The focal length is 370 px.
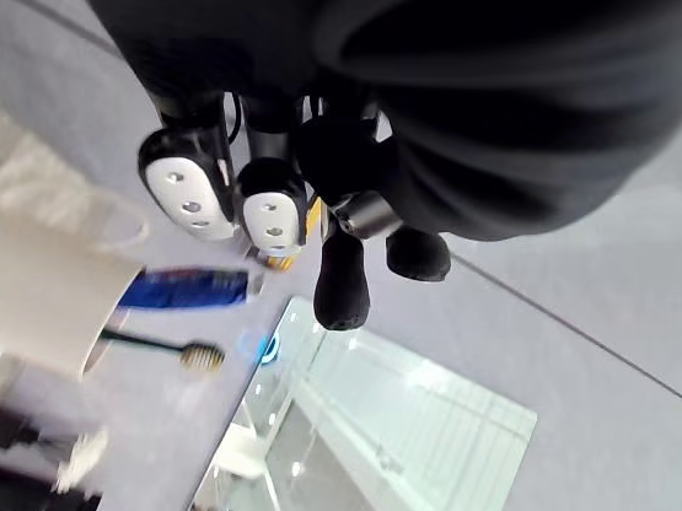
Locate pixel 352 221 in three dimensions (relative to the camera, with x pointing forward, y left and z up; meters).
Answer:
(0.092, -0.003, 0.008)

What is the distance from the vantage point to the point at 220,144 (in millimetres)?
95

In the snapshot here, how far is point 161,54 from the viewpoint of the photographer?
0.234 ft

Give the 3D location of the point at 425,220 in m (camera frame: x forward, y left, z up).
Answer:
(0.079, -0.018, 0.007)

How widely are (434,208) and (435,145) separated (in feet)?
0.052

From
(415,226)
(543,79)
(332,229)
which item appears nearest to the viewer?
(543,79)

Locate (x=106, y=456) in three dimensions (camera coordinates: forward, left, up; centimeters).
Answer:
(56.5, 37.1, -31.8)

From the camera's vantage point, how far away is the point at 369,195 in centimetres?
8.7

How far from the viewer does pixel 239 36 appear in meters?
0.064

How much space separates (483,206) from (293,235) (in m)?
0.058

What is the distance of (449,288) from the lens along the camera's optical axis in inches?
29.65

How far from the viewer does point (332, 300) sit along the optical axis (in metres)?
0.115

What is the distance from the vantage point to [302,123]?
0.331 ft

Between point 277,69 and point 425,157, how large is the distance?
33 mm

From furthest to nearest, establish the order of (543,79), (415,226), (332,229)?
(332,229)
(415,226)
(543,79)

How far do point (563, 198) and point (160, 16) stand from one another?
0.072 m

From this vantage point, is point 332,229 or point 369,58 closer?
point 369,58

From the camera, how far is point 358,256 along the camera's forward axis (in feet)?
0.412

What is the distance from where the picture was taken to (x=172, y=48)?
0.227 ft

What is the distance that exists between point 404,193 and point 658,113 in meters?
0.040

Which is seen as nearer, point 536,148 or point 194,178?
point 536,148

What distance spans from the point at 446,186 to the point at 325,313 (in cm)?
6.4
